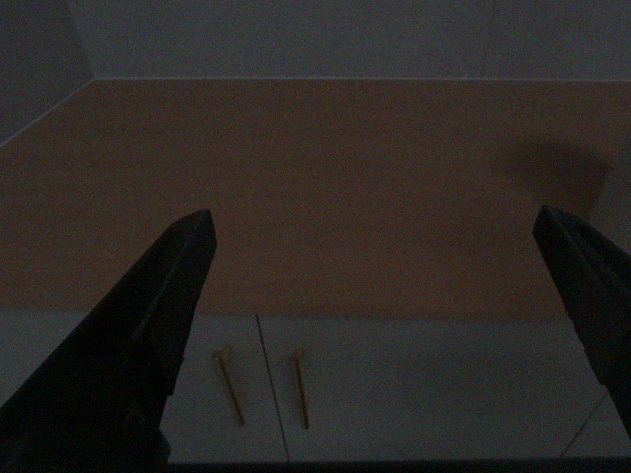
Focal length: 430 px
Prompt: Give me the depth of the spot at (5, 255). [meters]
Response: Approximately 0.484m.

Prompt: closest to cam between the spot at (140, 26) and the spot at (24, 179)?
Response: The spot at (24, 179).

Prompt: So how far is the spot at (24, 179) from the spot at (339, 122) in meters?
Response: Approximately 0.460m.

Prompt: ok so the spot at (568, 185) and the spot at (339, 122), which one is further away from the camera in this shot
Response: The spot at (339, 122).

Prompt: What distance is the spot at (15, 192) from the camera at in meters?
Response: Approximately 0.582m.

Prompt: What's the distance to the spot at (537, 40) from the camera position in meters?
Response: Approximately 0.781m.

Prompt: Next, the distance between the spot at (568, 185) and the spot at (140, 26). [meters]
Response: Approximately 0.798m.

